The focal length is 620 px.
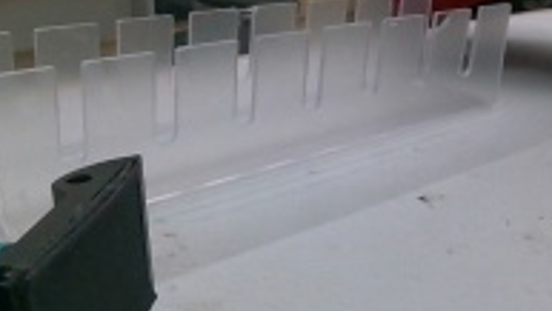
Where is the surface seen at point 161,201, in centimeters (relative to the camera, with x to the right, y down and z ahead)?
(-5.2, 2.1, 28.8)

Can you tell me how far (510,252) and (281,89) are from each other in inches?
5.11

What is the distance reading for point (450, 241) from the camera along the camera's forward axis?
0.851 ft

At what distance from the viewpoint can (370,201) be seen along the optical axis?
291 mm

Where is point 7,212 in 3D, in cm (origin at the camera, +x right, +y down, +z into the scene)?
(-10.5, 2.3, 25.0)

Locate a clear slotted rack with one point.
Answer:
[241, 95]

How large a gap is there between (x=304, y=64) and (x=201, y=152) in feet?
0.22

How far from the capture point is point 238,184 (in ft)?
1.00

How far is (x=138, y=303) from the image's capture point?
0.316 ft

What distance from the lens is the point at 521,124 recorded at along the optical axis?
0.41 meters

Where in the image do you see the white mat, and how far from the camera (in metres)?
(516, 252), 0.252 metres

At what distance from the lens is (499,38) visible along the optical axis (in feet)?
1.24

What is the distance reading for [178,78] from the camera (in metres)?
0.27

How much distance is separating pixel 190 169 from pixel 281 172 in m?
0.05

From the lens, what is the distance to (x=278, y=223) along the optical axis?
27.1 cm

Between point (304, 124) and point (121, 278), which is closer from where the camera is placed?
point (121, 278)

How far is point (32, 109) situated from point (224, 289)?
0.10 meters

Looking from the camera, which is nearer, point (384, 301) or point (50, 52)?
point (384, 301)
